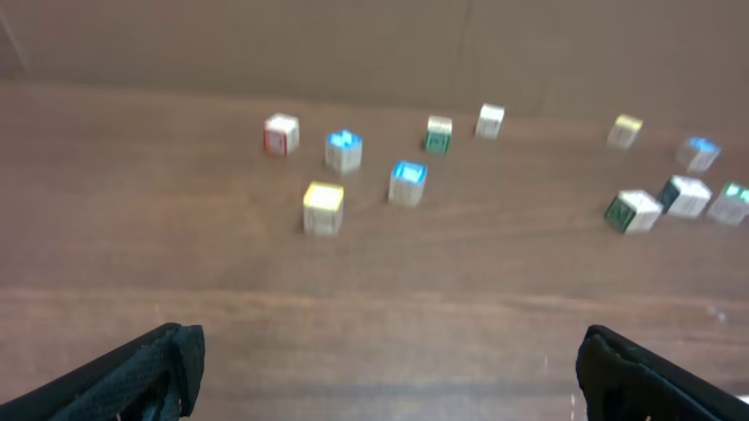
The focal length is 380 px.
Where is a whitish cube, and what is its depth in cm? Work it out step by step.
Position in the image: (633, 212)
Opposite edges: (614, 198), (652, 225)
Apparent size = √((652 − 614)² + (225 − 198)²) = 47 px
True size ≈ 4.4 cm
Depth = focal length × true size / apparent size = 380 × 4.4 / 47 = 35.6 cm
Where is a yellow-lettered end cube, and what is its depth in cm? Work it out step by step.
Position in the image: (323, 197)
Opposite edges: (305, 193), (342, 199)
Apparent size = √((342 − 305)² + (199 − 193)²) = 37 px
True size ≈ 3.3 cm
Depth = focal length × true size / apparent size = 380 × 3.3 / 37 = 33.9 cm
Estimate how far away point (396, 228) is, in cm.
35.3
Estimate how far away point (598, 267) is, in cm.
33.6
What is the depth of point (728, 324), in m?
0.30
